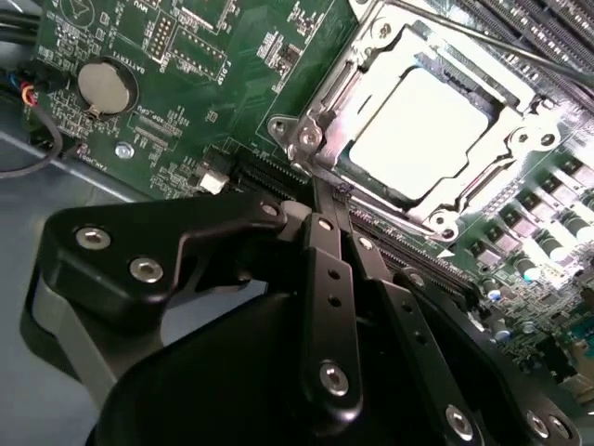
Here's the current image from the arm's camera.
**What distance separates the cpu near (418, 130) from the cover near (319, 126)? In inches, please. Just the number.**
1.5

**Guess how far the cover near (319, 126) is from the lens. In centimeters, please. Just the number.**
14.6

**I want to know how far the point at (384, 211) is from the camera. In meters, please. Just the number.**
0.167

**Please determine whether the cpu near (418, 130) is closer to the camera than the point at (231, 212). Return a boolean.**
false

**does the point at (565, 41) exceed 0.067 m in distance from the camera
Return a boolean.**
true

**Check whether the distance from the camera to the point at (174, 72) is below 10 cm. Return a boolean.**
false

